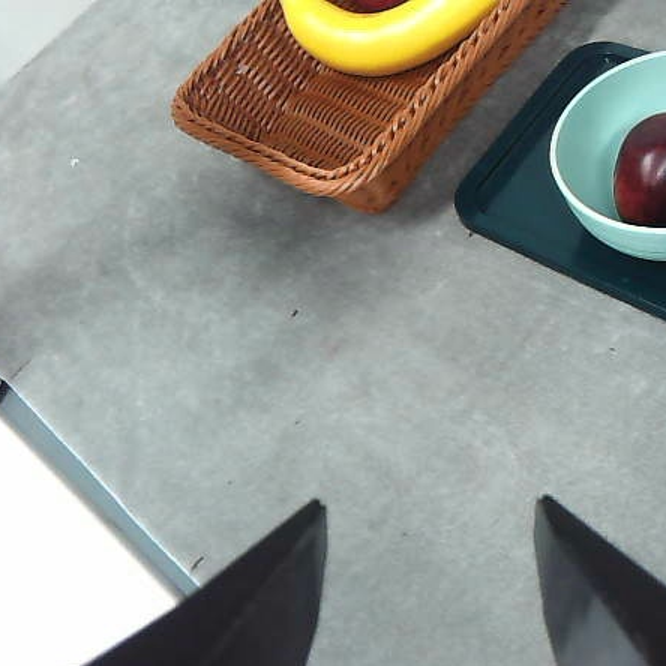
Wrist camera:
Operator: Want the teal bowl @ [584, 117] closer to the image centre? Push it from which side, left or right?
Robot: Right
Operator: If you cut the picture in two and binned the half without the teal bowl @ [584, 117], which half, right or left, did you bin?
Robot: Left
